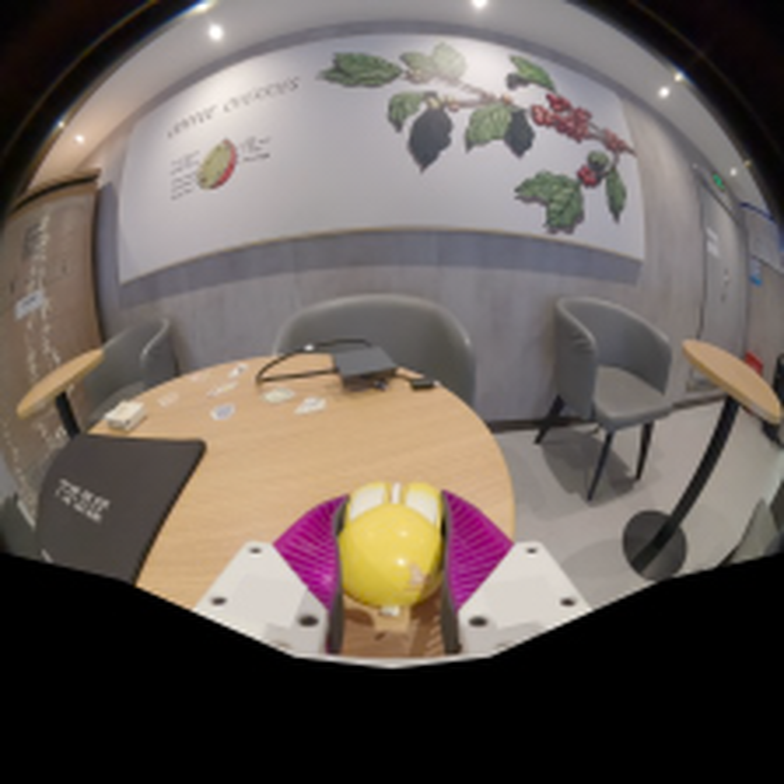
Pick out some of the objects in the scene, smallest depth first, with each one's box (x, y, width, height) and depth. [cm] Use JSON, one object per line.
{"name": "gray armchair", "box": [273, 294, 203, 112], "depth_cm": 110.5}
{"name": "gray armchair", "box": [536, 298, 136, 202], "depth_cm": 134.7}

